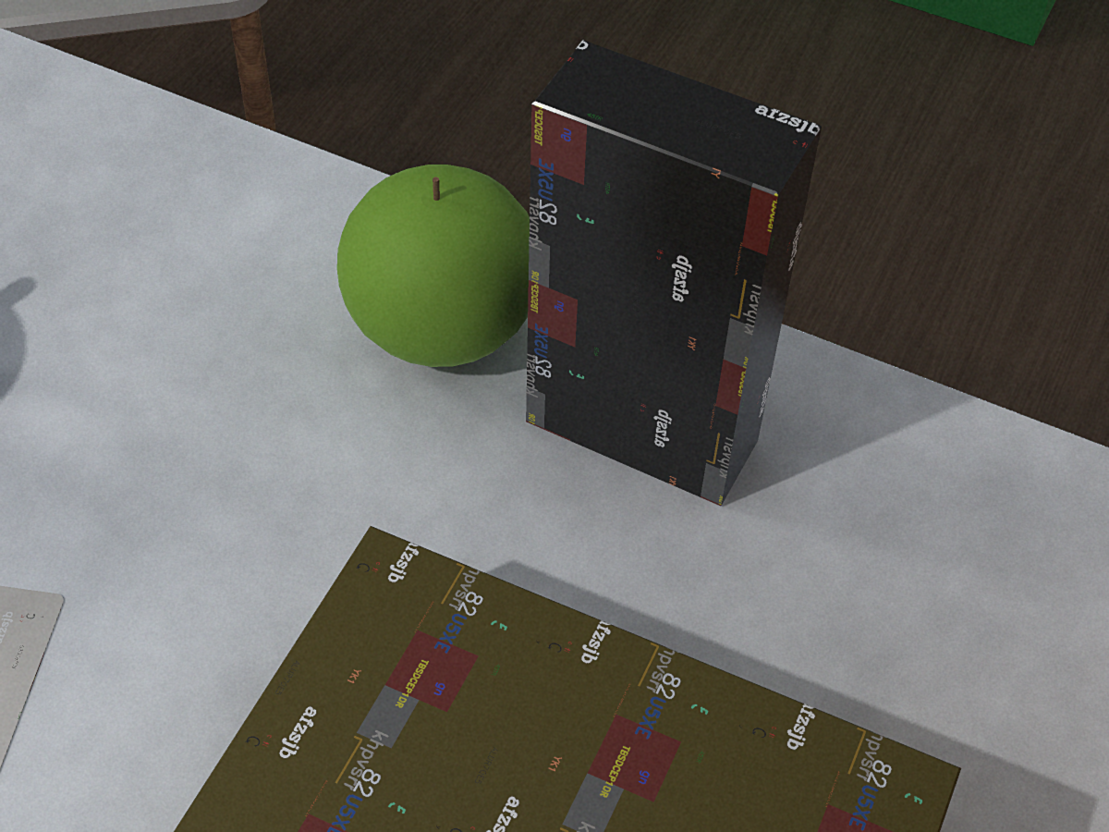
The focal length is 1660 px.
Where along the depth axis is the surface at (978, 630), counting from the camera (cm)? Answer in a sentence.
The camera is separated from the surface at (978, 630) by 61.6 cm.

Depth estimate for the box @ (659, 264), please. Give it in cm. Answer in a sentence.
The camera's distance to the box @ (659, 264) comes out to 56.2 cm.

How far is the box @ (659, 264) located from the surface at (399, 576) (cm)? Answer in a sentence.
Measured in 3D, the distance from the box @ (659, 264) to the surface at (399, 576) is 13.7 cm.

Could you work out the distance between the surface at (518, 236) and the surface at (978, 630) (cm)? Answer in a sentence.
The surface at (518, 236) and the surface at (978, 630) are 23.0 cm apart.

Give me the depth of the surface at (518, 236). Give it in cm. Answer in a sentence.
Along the camera's viewing axis, the surface at (518, 236) is 64.7 cm out.

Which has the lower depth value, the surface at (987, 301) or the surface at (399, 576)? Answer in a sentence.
Of the surface at (987, 301) and the surface at (399, 576), the camera is closer to the surface at (399, 576).

